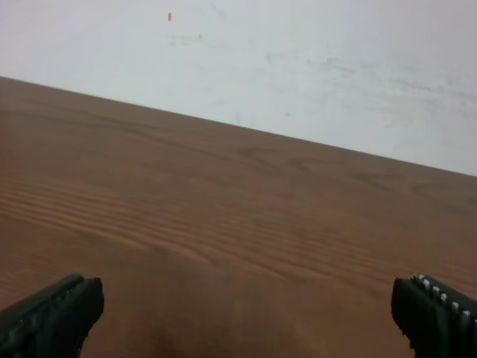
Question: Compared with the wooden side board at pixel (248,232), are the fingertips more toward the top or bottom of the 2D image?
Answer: bottom

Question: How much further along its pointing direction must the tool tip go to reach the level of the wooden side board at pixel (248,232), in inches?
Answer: 9.8 inches

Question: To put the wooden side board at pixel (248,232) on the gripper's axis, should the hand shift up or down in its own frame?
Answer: down

